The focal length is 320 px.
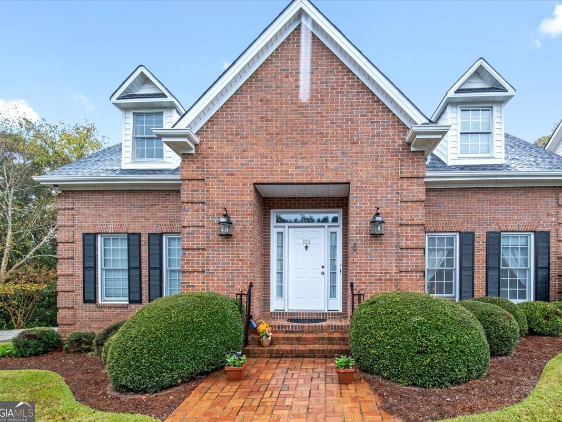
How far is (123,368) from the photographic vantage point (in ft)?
15.2

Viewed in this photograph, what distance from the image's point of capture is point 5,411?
15.1 ft

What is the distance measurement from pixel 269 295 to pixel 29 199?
599 inches

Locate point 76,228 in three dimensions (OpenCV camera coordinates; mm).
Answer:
(-5588, 468, 8825)

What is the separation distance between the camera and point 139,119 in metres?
9.18

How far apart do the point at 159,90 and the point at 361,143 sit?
599cm

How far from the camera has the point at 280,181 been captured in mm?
6552

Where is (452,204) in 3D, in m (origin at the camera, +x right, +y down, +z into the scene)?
(4.55, -0.17, 8.31)

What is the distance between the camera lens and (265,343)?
6.07 metres

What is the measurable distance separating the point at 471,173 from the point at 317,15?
5.25 m

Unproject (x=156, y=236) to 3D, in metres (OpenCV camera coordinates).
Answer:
(-3.36, 0.69, 8.66)

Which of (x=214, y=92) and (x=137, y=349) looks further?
(x=214, y=92)

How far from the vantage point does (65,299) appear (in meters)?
8.77

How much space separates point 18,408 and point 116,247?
15.8 feet

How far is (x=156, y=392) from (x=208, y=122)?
4.91 m

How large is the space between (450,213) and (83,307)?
1017 centimetres

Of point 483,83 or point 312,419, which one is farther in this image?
point 483,83

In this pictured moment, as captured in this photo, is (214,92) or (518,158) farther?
(518,158)

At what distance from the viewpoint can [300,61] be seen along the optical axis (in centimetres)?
658

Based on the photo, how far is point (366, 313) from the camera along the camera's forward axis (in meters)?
5.14

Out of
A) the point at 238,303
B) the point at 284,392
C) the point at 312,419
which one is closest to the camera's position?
the point at 312,419

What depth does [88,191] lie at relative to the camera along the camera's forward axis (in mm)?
8810

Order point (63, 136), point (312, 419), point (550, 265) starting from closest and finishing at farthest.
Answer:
point (312, 419)
point (550, 265)
point (63, 136)
